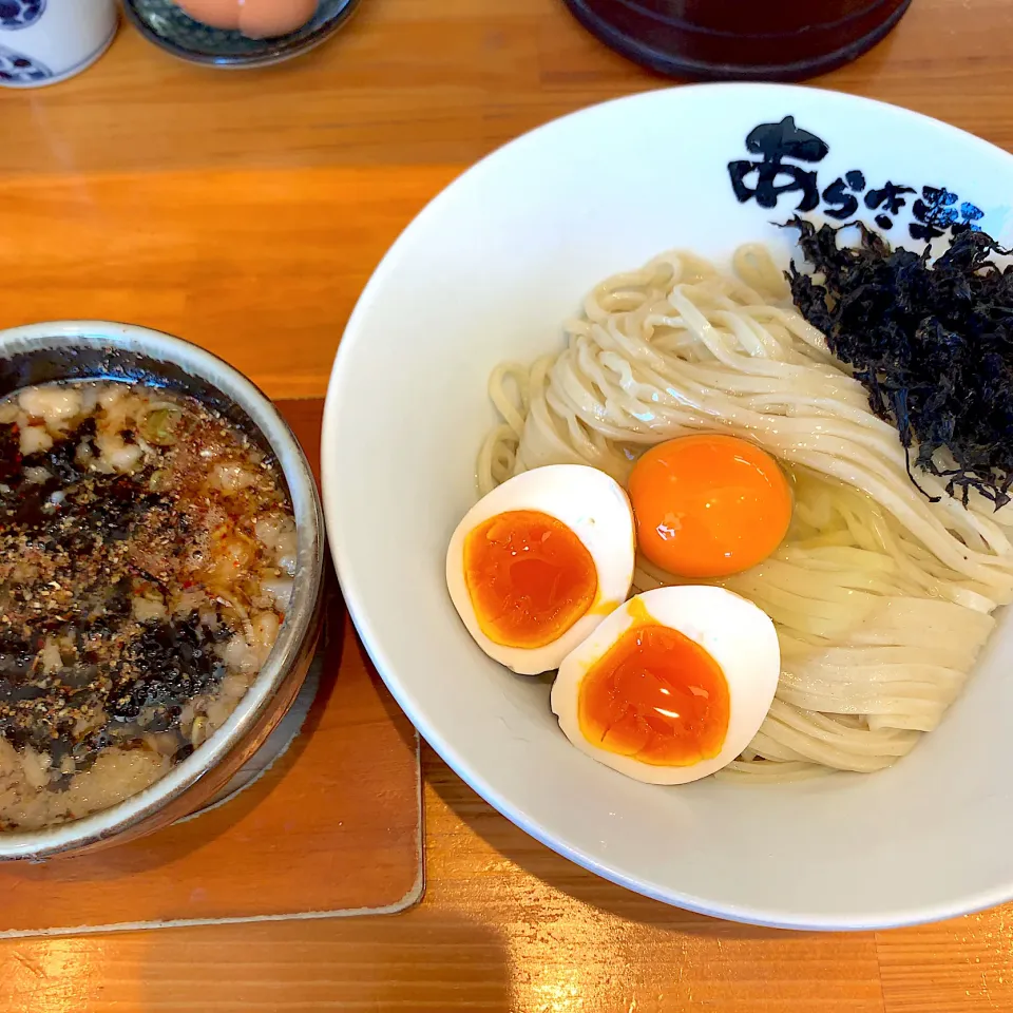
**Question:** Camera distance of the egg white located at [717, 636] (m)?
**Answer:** 0.268 meters

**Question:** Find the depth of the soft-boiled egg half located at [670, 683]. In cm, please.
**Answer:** 26.3 centimeters

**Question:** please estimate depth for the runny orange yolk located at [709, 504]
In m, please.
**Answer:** 0.284 meters

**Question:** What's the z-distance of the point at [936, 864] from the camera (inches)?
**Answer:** 9.3 inches

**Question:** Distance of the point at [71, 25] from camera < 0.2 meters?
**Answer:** nope

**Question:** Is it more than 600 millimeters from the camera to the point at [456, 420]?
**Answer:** nope

